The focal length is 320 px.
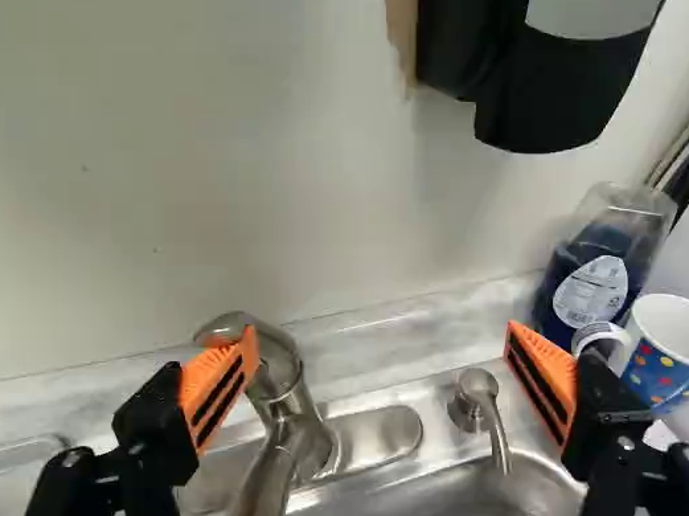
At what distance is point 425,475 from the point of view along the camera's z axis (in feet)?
1.077

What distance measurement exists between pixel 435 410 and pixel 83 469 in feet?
1.139

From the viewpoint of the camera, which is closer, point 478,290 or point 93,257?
point 93,257

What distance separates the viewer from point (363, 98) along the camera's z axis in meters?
0.238

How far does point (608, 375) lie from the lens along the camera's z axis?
0.110 metres

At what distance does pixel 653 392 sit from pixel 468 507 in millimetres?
256

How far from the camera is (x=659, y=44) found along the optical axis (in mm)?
236

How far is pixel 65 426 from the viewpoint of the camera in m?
0.368

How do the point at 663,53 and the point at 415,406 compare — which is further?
the point at 415,406

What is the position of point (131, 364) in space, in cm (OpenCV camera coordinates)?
(-22.4, 11.3, 35.7)

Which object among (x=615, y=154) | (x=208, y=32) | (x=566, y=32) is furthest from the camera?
(x=615, y=154)

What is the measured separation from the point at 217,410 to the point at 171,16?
0.724 feet

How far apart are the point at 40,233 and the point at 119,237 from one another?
0.171ft

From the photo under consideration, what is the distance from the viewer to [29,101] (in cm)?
20.9

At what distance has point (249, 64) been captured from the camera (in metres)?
0.215

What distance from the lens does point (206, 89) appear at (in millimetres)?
221

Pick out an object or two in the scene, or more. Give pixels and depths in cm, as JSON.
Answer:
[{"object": "soap bottle", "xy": [598, 274], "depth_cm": 29.5}]

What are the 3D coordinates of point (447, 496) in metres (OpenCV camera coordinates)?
(0.122, 0.281, 0.359)
